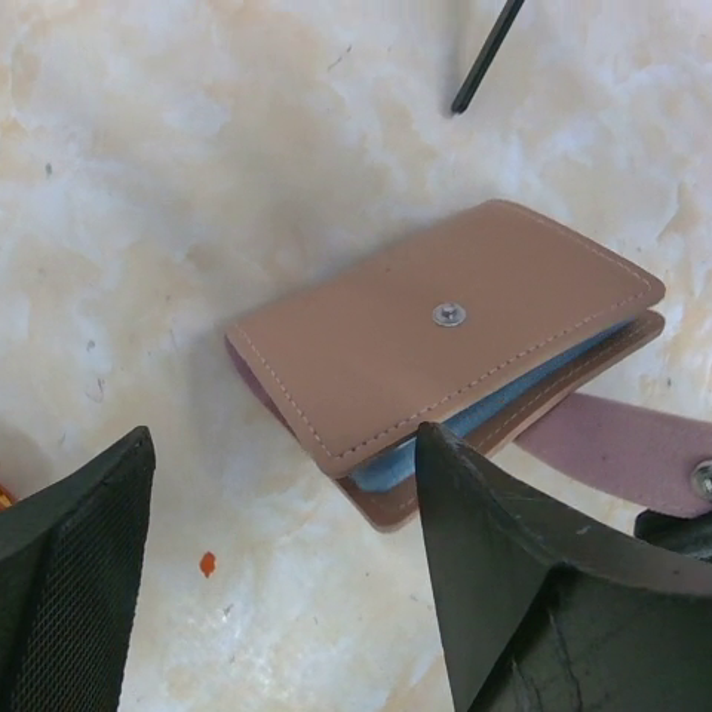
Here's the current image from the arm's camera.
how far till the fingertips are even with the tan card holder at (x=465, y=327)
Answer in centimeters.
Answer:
I'd say 3.2 cm.
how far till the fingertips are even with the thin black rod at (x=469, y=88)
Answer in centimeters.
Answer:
I'd say 13.4 cm.
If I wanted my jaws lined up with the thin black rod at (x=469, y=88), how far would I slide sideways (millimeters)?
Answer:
Around 63 mm to the right.
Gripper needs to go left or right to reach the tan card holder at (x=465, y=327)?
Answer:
That's right.
